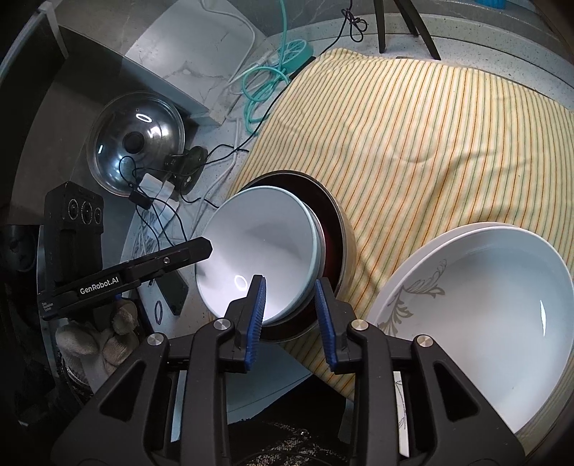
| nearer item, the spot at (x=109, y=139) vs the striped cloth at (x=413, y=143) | the striped cloth at (x=413, y=143) |
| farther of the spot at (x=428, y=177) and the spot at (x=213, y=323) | the spot at (x=428, y=177) |
